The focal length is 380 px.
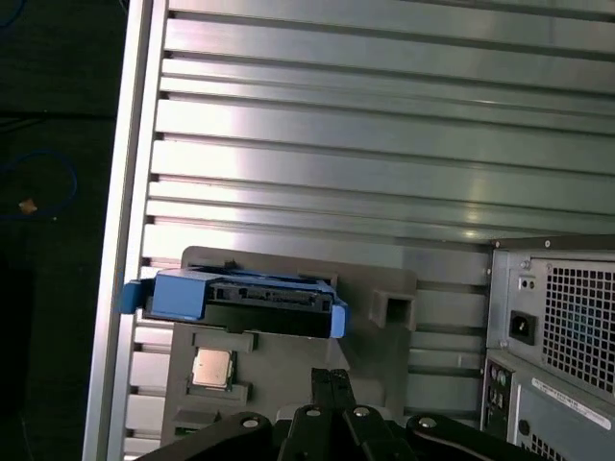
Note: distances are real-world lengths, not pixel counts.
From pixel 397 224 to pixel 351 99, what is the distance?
4.98 inches

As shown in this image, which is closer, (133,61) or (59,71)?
(133,61)

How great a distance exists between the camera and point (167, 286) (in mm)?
195

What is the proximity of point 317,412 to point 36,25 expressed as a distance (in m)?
1.559

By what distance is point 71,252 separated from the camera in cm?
116.2

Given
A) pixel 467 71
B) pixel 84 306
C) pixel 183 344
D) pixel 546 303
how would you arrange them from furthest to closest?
pixel 84 306 → pixel 467 71 → pixel 183 344 → pixel 546 303

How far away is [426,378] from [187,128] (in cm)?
32.4

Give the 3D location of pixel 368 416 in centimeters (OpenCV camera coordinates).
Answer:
(1.8, 5.4, 11.2)

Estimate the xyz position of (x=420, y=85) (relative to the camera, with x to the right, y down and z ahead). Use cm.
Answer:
(10.8, -14.3, 36.3)

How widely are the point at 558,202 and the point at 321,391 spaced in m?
0.339

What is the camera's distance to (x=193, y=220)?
1.167 feet

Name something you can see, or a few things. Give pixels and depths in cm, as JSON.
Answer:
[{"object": "disk", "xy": [234, 301], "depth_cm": 20.0}, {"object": "small square chip", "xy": [212, 366], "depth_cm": 33.4}, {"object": "holder", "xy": [288, 350], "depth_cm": 34.5}]

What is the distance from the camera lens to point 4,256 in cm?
115.9

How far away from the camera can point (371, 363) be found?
0.348 meters

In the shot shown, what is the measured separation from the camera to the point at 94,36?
1.194 metres

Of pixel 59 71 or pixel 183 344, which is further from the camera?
pixel 59 71

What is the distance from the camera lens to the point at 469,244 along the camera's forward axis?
1.179 feet

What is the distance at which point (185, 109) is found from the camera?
35.8cm
